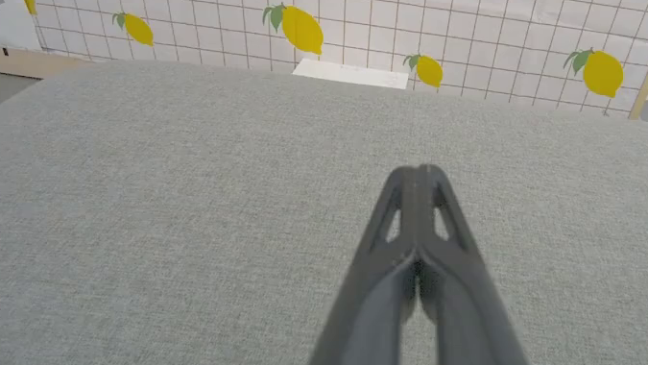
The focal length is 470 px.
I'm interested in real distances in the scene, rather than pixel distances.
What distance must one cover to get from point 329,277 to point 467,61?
74.8 centimetres

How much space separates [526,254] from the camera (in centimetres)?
25.6

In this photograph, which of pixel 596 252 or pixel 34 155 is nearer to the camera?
pixel 596 252

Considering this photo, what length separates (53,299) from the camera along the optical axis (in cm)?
24.9

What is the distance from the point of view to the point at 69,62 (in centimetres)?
109.0

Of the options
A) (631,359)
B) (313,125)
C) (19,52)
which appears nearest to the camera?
(631,359)

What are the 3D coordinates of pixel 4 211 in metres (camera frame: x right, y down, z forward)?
(-0.184, 0.016, 0.300)

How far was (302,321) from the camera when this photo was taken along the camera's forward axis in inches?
9.16

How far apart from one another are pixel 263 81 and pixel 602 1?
671 mm

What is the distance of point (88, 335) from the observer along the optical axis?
0.23m

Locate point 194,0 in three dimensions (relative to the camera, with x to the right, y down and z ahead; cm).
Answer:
(-25.2, -35.7, 94.5)

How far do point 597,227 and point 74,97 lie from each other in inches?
16.16

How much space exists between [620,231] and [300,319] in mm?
198

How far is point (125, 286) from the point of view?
253 millimetres

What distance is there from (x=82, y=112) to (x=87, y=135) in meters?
0.04

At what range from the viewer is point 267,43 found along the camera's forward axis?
0.97m

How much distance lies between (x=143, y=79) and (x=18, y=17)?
83.0 centimetres

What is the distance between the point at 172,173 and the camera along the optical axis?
1.068 feet

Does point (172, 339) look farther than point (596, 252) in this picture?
No

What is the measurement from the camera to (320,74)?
92.3 cm

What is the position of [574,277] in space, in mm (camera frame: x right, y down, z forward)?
(135, 52, 242)

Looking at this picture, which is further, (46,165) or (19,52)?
(19,52)

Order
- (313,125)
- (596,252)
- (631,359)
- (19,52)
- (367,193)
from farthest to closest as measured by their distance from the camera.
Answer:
1. (19,52)
2. (313,125)
3. (367,193)
4. (596,252)
5. (631,359)
